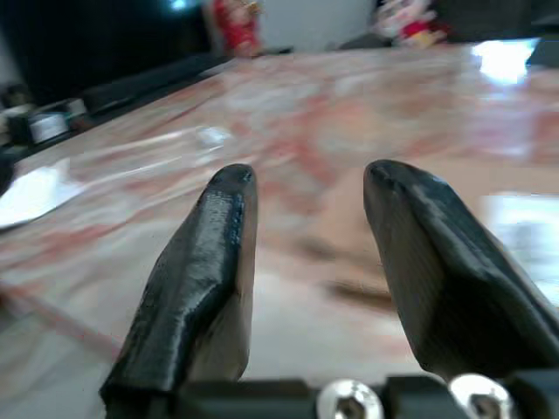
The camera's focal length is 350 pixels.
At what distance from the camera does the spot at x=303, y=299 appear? 0.212 meters.
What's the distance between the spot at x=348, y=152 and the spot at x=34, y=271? 0.308 meters.
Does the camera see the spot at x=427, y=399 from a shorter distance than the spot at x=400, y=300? Yep.
